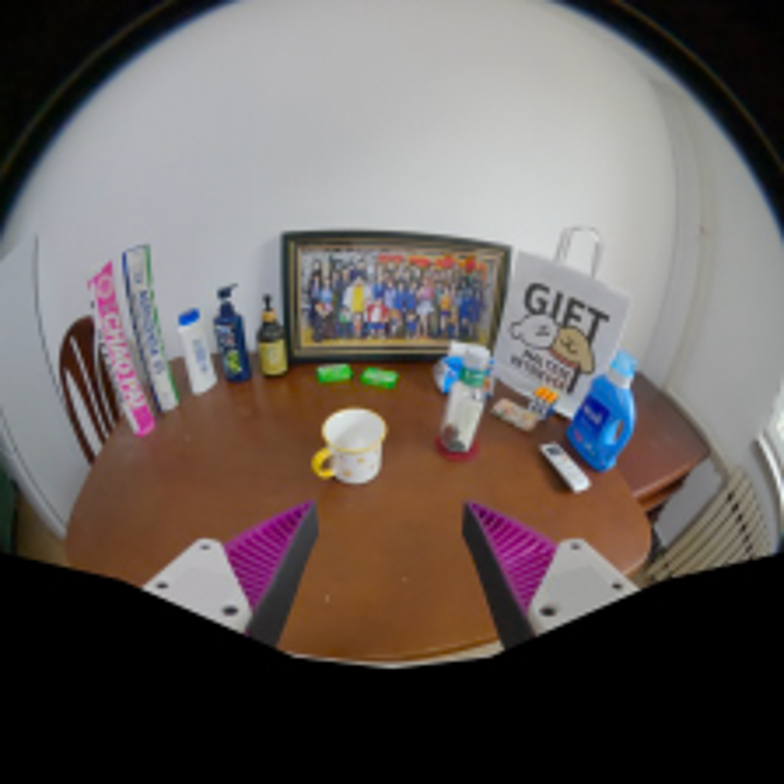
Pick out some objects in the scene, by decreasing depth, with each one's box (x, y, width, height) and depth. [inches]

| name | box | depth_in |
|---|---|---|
| framed group photo | [284, 231, 227, 133] | 29.0 |
| green packet | [315, 364, 39, 18] | 28.7 |
| green packet | [360, 368, 39, 20] | 28.4 |
| white gift bag | [494, 228, 136, 188] | 24.1 |
| dark blue pump bottle | [214, 284, 38, 98] | 23.8 |
| white remote control | [539, 444, 53, 50] | 22.0 |
| white bottle | [178, 308, 39, 88] | 22.0 |
| blue detergent bottle | [567, 350, 70, 122] | 19.7 |
| clear bottle | [438, 346, 52, 109] | 18.7 |
| white enamel mug | [312, 410, 76, 73] | 17.0 |

